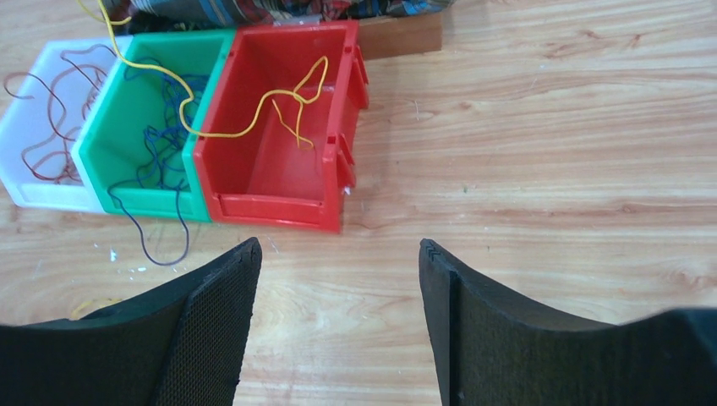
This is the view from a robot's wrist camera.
To retreat from the green plastic bin located at (190,52), should a gripper at the image's centre head right or left in the picture?
=> right
Scanning this image right to left, as in Arabic, would you reach the green plastic bin located at (190,52) after or before the centre?
=> after
